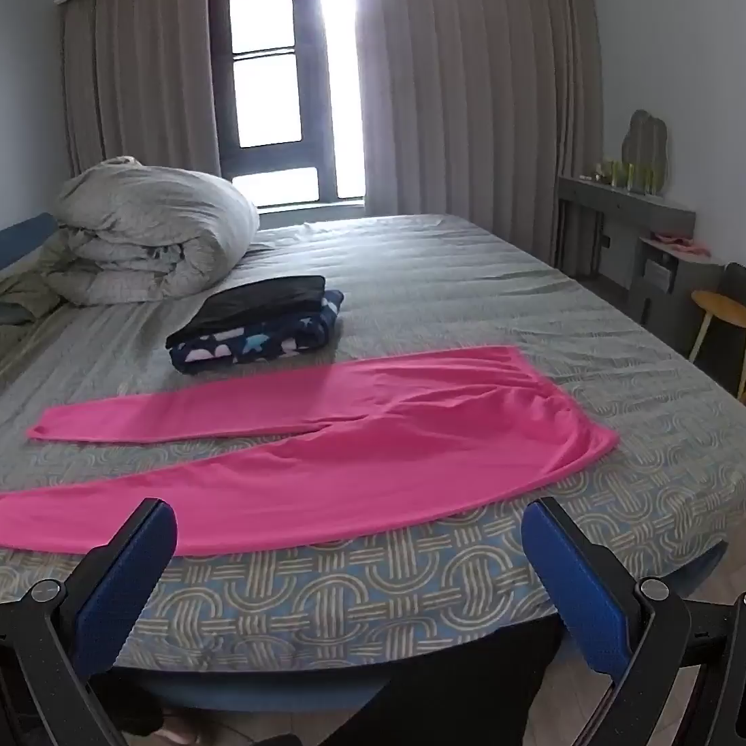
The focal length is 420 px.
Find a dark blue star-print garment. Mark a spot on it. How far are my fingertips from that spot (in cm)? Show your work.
Where the fingertips would meet: pixel (353, 497), depth ≈ 12.9 cm
Dark blue star-print garment: pixel (292, 333), depth ≈ 68.3 cm
Forward = object depth − fingertip depth = 68.3 − 12.9 = 55.4 cm
Right of the fingertips ≈ -9.5 cm
Down from the fingertips ≈ -11.4 cm
Total distance = √(forward² + right² + down²) = √(55.4² + (-9.5)² + (-11.4)²) = 57.4 cm
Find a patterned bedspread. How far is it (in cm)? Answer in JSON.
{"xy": [693, 462], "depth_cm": 38.8}
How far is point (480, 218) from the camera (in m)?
2.377
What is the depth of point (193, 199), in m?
1.058
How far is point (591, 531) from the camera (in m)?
0.339
